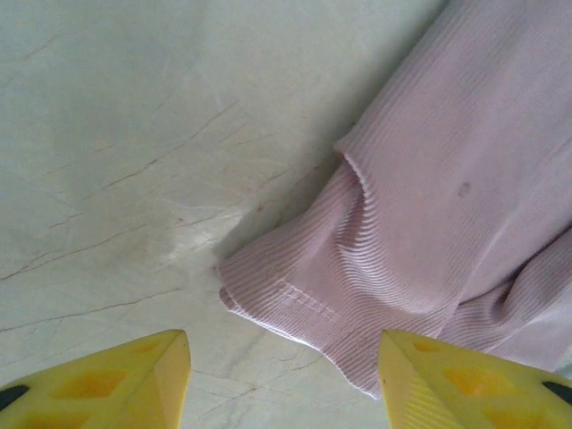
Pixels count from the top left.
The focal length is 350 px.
**does the surface at [76, 295] sit further than 8in away from the lens
(yes/no)**
no

**does the surface at [103, 186] sit further than 6in away from the lens
(yes/no)**
no

**does the surface at [511, 56] sit further than 9in away from the lens
(yes/no)**
no

**does the surface at [482, 201] sit further than 7in away from the lens
(yes/no)**
no

**does the surface at [512, 129] sit further than 10in away from the lens
(yes/no)**
no

**does the surface at [222, 307] sit further than 2.5in away from the lens
(yes/no)**
yes

**Say whether the surface at [350, 42] is located less than 6in from the camera that shot this. (yes/no)**
yes

**Measure how far the surface at [222, 307] and the surface at [511, 56] are from each other. Answer in inches.**
5.2in

